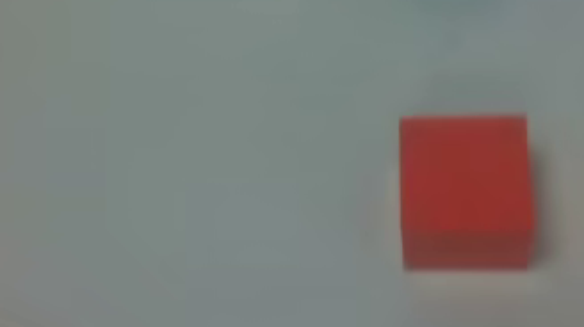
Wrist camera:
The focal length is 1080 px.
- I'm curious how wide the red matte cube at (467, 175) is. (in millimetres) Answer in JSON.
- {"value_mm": 40}
